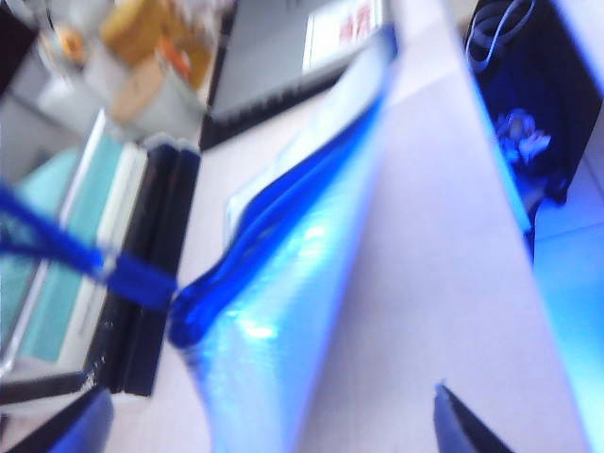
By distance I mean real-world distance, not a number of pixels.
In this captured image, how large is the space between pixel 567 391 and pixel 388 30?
34.7cm

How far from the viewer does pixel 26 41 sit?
50.0 centimetres

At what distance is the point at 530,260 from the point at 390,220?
0.102 metres

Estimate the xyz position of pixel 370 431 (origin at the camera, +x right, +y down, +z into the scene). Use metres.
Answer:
(0.036, 0.123, 0.258)

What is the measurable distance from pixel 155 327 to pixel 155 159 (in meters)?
0.199

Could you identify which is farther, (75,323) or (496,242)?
(75,323)

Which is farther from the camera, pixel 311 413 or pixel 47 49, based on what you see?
pixel 47 49

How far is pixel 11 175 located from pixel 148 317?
0.372 meters

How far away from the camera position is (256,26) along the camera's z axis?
1.851 ft

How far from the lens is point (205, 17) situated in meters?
0.650

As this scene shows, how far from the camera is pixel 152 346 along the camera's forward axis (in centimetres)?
39.3

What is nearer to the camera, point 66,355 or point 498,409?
point 498,409

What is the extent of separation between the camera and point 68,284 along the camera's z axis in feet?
1.279

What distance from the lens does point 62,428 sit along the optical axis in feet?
0.261

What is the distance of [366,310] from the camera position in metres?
0.299

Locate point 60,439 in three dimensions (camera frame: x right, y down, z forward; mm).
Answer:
(-45, 38, 77)

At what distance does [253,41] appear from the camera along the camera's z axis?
54.7 cm
